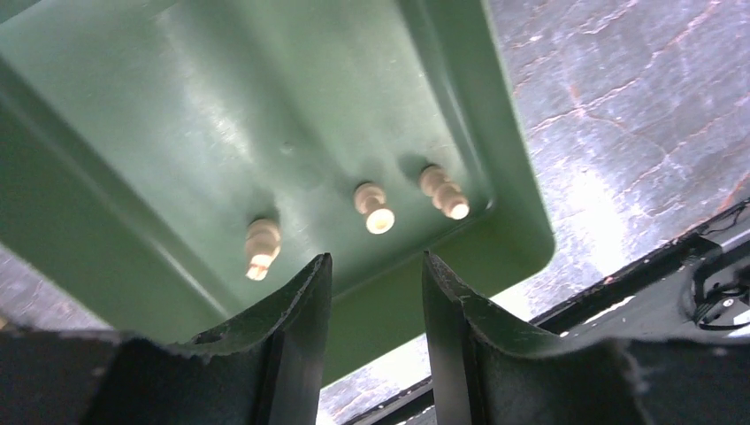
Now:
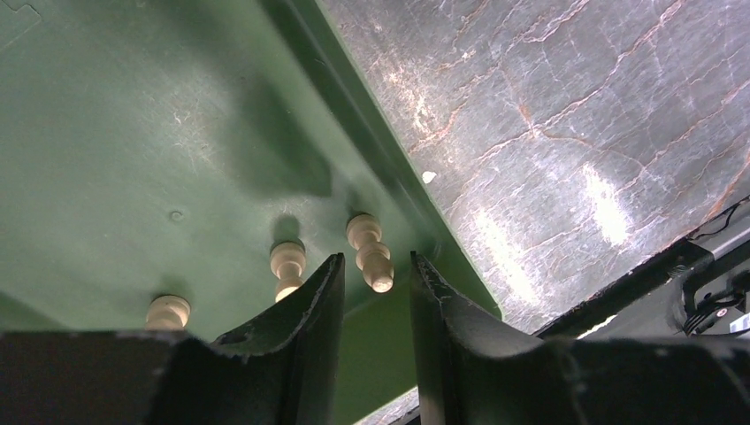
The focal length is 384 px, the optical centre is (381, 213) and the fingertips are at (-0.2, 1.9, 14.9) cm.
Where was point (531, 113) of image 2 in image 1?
[579, 94]
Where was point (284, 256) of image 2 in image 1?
[368, 191]
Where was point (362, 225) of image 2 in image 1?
[435, 173]
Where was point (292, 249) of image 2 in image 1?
[376, 187]
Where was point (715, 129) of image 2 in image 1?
[728, 128]
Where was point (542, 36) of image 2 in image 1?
[595, 30]
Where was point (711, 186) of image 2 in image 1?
[723, 180]
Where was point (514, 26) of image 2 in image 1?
[574, 18]
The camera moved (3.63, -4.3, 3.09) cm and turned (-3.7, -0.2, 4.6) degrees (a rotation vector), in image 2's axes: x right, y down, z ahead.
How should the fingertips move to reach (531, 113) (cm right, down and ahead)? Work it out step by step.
Match in image 1: (579, 94)
Lens distortion: small
With the camera's turn undone = (579, 94) rotated by (3.7, 0.2, -4.6) degrees = (574, 50)
Parallax in y = 50 − 113 = -63 px
Pixels from centre = 50 − 213 = -163 px
Depth = (focal length × move down − pixels from centre × move ahead) ÷ parallax = (384 × (-4.3) − (-163) × 3.09) ÷ (-63) = (-1651.2 − (-503.67)) ÷ (-63) = -1147.53 ÷ (-63) = 18.2 cm
Right of the camera = (x − centre x) × depth ÷ focal length = (531 − 381) × 18.2 ÷ 384 = 7.1 cm
Down from the camera = (y − centre y) × depth ÷ focal length = (113 − 213) × 18.2 ÷ 384 = -4.7 cm
Offset = (right, down, depth) − fingertips = (7.1, -4.7, 18.2) − (-0.2, 1.9, 14.9) = (7.3, -6.6, 3.3) cm
Between the fingers? no
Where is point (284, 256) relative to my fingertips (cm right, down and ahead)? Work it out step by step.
Match in image 1: (368, 191)
Lens distortion: small
With the camera's turn undone = (368, 191) rotated by (3.7, 0.2, -4.6) degrees = (367, 167)
Parallax in y = 167 − 256 = -89 px
Pixels from centre = 167 − 213 = -46 px
Depth = (focal length × move down − pixels from centre × move ahead) ÷ parallax = (384 × (-4.3) − (-46) × 3.09) ÷ (-89) = (-1651.2 − (-142.14)) ÷ (-89) = -1509.06 ÷ (-89) = 17.0 cm
Right of the camera = (x − centre x) × depth ÷ focal length = (284 − 381) × 17.0 ÷ 384 = -4.3 cm
Down from the camera = (y − centre y) × depth ÷ focal length = (256 − 213) × 17.0 ÷ 384 = 1.9 cm
Offset = (right, down, depth) − fingertips = (-4.3, 1.9, 17.0) − (-0.2, 1.9, 14.9) = (-4.1, 0.0, 2.1) cm
Between the fingers? maybe
